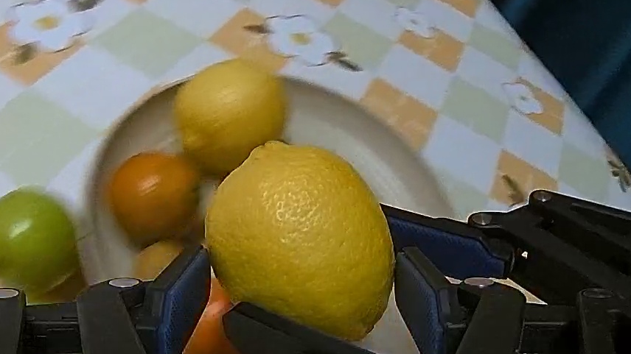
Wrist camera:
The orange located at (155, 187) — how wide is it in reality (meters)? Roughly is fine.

About 0.04 meters.

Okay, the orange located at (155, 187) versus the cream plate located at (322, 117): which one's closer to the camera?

The orange.

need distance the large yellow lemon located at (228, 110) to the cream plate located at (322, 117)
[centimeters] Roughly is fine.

About 8 centimeters.

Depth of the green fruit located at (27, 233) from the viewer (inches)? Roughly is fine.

About 8 inches.

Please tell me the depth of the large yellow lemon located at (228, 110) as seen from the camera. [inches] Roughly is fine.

About 10 inches.

